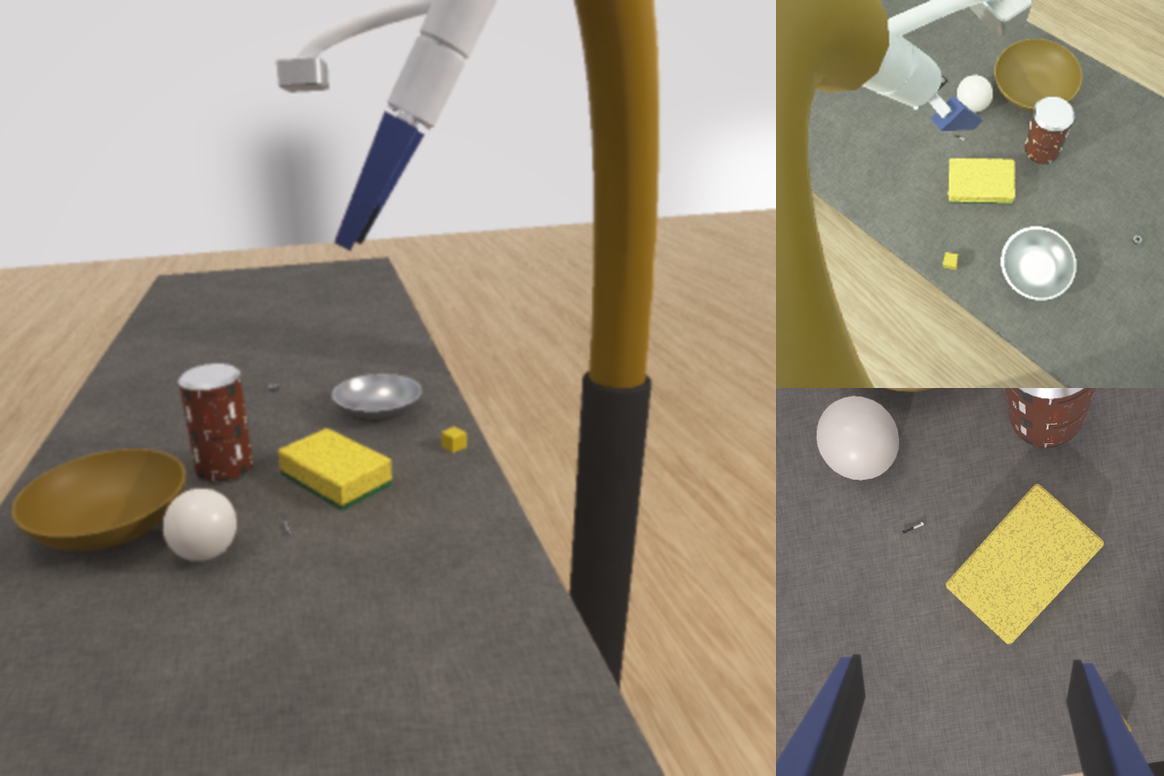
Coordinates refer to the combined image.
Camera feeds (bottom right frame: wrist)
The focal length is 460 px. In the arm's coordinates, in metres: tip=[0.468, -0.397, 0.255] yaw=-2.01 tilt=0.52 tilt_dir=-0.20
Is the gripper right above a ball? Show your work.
Ball: at (858, 438)
Where the gripper would land: (1008, 610)
Offset right in the picture ≈ -0.116 m
Offset up in the picture ≈ 0.130 m
Picture right, in the arm's axes = (cos(yaw), sin(yaw)) = (cos(-2.01), sin(-2.01)) = (-0.425, -0.905)
Picture up, in the arm's axes = (-sin(yaw), cos(yaw)) = (0.905, -0.425)
Move = offset right * picture right + offset up * picture up = -0.116 * (-0.425, -0.905) + 0.130 * (0.905, -0.425) = (0.167, 0.050) m
Goal = tip + move = (0.468, -0.397) + (0.167, 0.050) = (0.635, -0.347) m
Distance to move = sqrt(0.167^2 + 0.050^2) = 0.174 m
Lined up (within 0.02 m)? 0.174 >= 0.02, so no
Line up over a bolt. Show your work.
Bolt: at (914, 527)
Where the gripper would land: (1008, 610)
Offset right in the picture ≈ -0.086 m
Offset up in the picture ≈ 0.068 m
Picture right, in the arm's axes = (cos(yaw), sin(yaw)) = (cos(-2.01), sin(-2.01)) = (-0.425, -0.905)
Picture up, in the arm's axes = (-sin(yaw), cos(yaw)) = (0.905, -0.425)
Move = offset right * picture right + offset up * picture up = -0.086 * (-0.425, -0.905) + 0.068 * (0.905, -0.425) = (0.098, 0.049) m
Goal = tip + move = (0.468, -0.397) + (0.098, 0.049) = (0.566, -0.348) m
Distance to move = sqrt(0.098^2 + 0.049^2) = 0.110 m
Already lined up (within 0.02 m)? 0.110 >= 0.02, so no
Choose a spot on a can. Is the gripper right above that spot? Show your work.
Can: at (1048, 405)
Where the gripper would land: (1008, 610)
Offset right in the picture ≈ 0.026 m
Offset up in the picture ≈ 0.137 m
Picture right, in the arm's axes = (cos(yaw), sin(yaw)) = (cos(-2.01), sin(-2.01)) = (-0.425, -0.905)
Picture up, in the arm's axes = (-sin(yaw), cos(yaw)) = (0.905, -0.425)
Move = offset right * picture right + offset up * picture up = 0.026 * (-0.425, -0.905) + 0.137 * (0.905, -0.425) = (0.113, -0.082) m
Goal = tip + move = (0.468, -0.397) + (0.113, -0.082) = (0.581, -0.479) m
Distance to move = sqrt(0.113^2 + (-0.082)^2) = 0.140 m
Lined up (within 0.02 m)? 0.140 >= 0.02, so no
